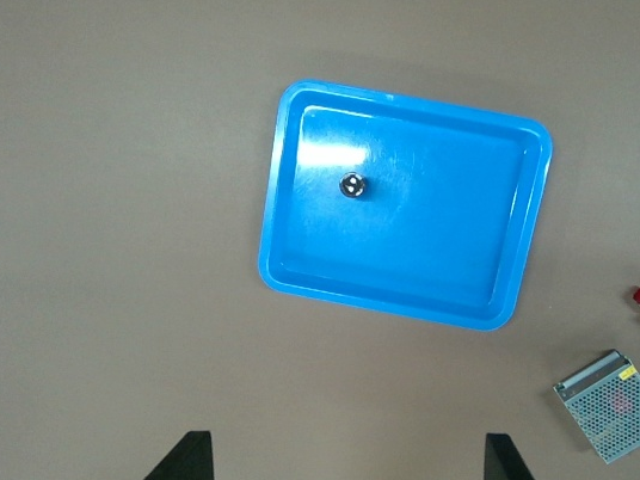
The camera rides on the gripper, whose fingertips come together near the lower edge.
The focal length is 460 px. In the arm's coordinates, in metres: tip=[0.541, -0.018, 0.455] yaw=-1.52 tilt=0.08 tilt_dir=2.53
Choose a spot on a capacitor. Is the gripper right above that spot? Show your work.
Capacitor: at (352, 183)
Going straight down, the gripper lands at: (387, 278)
Gap right in the picture ~ -0.038 m
Gap up in the picture ~ 0.123 m
Picture right, in the arm's axes = (cos(yaw), sin(yaw)) = (cos(-1.52), sin(-1.52)) = (0.051, -0.999)
Picture up, in the arm's axes = (-sin(yaw), cos(yaw)) = (0.999, 0.051)
Move = gap right * picture right + gap up * picture up = -0.038 * (0.051, -0.999) + 0.123 * (0.999, 0.051) = (0.121, 0.044) m
Goal = tip + move = (0.541, -0.018) + (0.121, 0.044) = (0.662, 0.026) m
Distance to move = sqrt(0.121**2 + 0.044**2) = 0.129 m
Lined up (within 0.02 m)? 0.129 >= 0.02, so no
